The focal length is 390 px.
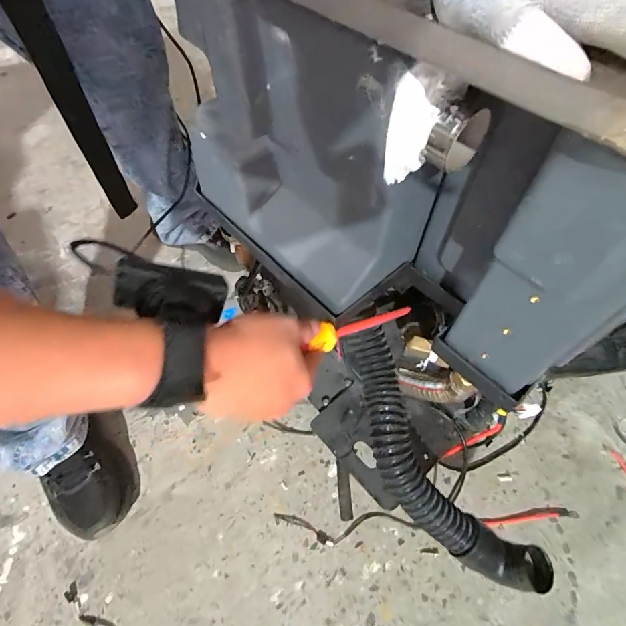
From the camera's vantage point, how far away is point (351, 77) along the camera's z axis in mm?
208

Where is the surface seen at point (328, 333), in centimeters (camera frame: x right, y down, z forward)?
(1.3, 1.8, 34.6)

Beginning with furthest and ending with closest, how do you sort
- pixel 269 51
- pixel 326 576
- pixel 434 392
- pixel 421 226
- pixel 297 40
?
1. pixel 326 576
2. pixel 434 392
3. pixel 421 226
4. pixel 269 51
5. pixel 297 40

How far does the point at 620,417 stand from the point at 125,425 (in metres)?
0.866

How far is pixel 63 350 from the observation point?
0.181 metres

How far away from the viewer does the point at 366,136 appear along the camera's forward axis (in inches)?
8.78

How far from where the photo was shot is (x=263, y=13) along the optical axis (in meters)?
0.223

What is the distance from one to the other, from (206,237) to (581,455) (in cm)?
80.0

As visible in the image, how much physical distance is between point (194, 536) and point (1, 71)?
1508mm

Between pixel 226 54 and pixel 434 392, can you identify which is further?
pixel 434 392

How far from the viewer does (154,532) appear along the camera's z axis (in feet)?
1.942

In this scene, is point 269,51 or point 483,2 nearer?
point 483,2

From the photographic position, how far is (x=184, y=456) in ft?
2.134

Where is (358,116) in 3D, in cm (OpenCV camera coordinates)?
(2.6, -11.1, 21.8)

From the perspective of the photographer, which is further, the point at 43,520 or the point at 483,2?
the point at 43,520

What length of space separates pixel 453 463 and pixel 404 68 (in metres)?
0.604

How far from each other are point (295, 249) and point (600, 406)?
0.664m

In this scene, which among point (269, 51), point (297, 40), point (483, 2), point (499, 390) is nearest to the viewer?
point (483, 2)

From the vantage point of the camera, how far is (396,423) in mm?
417

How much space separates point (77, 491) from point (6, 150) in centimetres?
121.6

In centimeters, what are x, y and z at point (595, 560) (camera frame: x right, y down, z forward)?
(41.6, 36.4, 56.8)

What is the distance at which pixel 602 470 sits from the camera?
2.083 feet

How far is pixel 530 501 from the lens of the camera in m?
0.609
